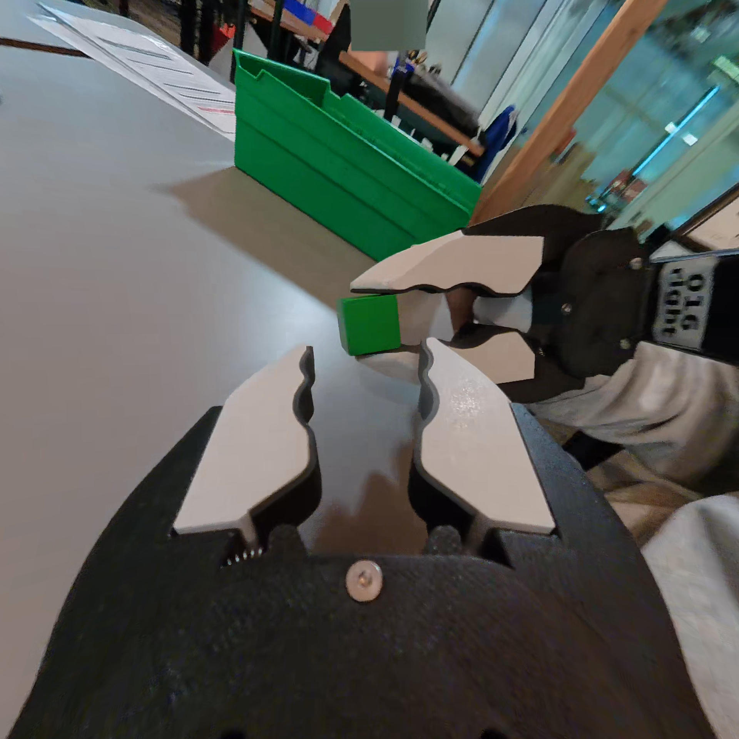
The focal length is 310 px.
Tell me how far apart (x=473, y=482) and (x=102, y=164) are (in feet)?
1.23

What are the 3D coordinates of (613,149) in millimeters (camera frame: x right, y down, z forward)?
(3401, -3068, 4324)

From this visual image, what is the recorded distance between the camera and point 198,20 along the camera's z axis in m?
2.27

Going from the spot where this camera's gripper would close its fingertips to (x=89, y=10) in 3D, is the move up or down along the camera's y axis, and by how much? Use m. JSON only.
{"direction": "up", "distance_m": 0.551}

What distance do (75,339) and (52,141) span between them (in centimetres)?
22.0

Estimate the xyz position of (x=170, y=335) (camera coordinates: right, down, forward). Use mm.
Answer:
(-122, -21, 190)

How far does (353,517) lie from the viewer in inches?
6.65

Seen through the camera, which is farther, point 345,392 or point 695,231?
point 695,231

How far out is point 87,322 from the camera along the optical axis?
171 millimetres

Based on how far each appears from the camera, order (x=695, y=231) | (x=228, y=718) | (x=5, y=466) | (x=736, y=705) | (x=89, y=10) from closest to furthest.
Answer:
(x=228, y=718)
(x=5, y=466)
(x=736, y=705)
(x=89, y=10)
(x=695, y=231)

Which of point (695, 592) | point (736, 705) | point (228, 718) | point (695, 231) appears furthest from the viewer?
point (695, 231)

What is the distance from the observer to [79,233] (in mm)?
208

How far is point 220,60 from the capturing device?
94.51 inches

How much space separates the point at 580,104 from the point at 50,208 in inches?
117.72

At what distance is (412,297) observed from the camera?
36.4cm

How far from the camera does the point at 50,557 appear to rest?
0.364ft

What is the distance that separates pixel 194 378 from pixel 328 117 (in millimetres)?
284

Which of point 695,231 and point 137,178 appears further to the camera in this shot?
point 695,231

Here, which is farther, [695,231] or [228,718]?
[695,231]

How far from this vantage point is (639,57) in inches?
156.12

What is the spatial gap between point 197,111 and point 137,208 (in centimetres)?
28.9

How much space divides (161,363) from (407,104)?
5.555 ft

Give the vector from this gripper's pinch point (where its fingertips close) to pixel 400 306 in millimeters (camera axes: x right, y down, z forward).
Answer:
(35, -59, 194)

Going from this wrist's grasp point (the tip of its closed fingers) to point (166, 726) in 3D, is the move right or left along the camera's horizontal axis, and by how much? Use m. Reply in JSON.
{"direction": "left", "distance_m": 0.023}

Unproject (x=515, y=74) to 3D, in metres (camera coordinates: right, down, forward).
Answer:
(2.330, -4.699, 4.945)

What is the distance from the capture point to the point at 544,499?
2.61 inches

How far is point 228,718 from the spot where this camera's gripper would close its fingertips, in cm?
11.9
